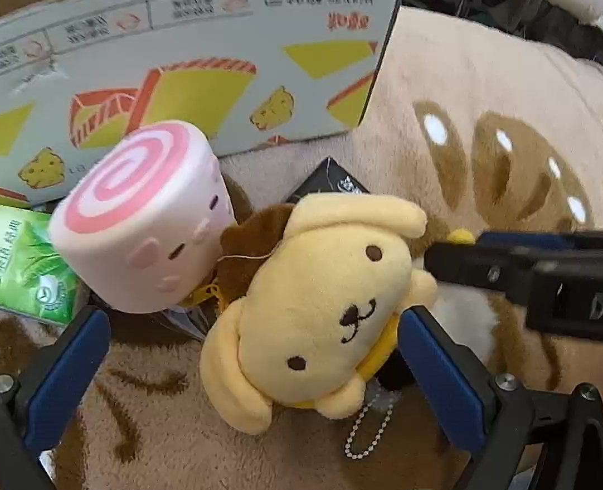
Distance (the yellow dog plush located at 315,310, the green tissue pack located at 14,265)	13 centimeters
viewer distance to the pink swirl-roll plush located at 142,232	11 centimeters
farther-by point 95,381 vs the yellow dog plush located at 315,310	2 centimeters
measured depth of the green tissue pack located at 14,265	11 centimeters
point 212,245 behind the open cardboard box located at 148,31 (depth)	4 centimeters
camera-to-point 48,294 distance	12 centimeters
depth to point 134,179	11 centimeters
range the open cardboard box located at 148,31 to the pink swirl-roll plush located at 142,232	8 centimeters
